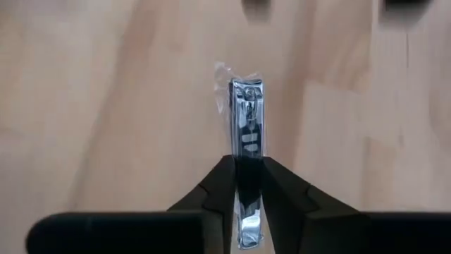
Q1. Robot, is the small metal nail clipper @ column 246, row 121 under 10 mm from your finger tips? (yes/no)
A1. No.

